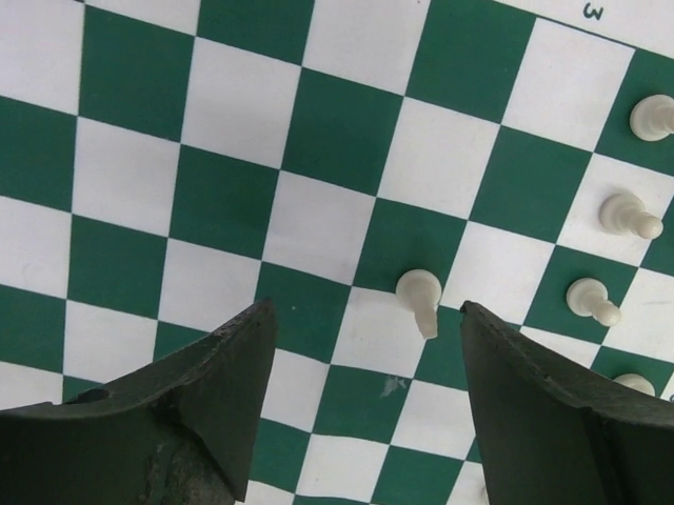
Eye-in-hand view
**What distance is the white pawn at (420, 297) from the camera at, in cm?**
17.5cm.

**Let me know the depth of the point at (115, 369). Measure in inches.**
Roughly 8.0in.

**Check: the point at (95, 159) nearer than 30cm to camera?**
Yes

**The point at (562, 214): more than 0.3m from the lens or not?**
No

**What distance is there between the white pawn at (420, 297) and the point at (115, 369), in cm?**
approx 13.6cm

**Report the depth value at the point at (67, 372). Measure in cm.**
Roughly 20.6cm from the viewpoint.

